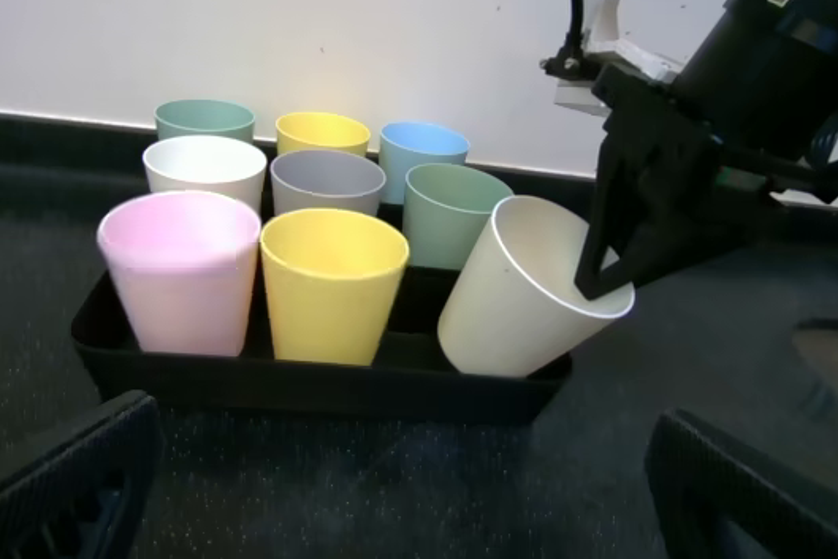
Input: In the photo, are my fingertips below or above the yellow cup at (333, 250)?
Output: In the photo, the fingertips are below the yellow cup at (333, 250).
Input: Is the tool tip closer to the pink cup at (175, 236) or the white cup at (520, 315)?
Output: Pretty sure it's the white cup.
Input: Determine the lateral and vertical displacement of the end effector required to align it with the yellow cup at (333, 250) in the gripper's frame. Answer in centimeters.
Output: Go 3.8 centimeters to the left and 4.4 centimeters down.
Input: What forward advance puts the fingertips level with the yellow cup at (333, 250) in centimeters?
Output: It's 19.5 centimeters.
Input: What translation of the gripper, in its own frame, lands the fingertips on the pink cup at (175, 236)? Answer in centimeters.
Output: Using the gripper's own axes, the move from the fingertips to the pink cup at (175, 236) is 12.2 centimeters to the left, 3.1 centimeters down and 18.1 centimeters forward.
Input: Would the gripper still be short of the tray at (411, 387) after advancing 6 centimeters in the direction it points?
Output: yes
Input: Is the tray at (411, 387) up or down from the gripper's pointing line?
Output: In gripper coordinates, the vertical direction toward the tray at (411, 387) is down.
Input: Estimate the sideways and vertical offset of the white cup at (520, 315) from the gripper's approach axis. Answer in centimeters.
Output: In the tool frame, pointing the fingers straight at the white cup at (520, 315) calls for a shift of 5.7 centimeters to the right and 4.7 centimeters down.
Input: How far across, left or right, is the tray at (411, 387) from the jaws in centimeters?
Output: 0.8 centimeters to the right, more or less.
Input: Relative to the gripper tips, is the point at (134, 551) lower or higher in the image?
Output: In the image, the point at (134, 551) appears lower than the gripper tips.
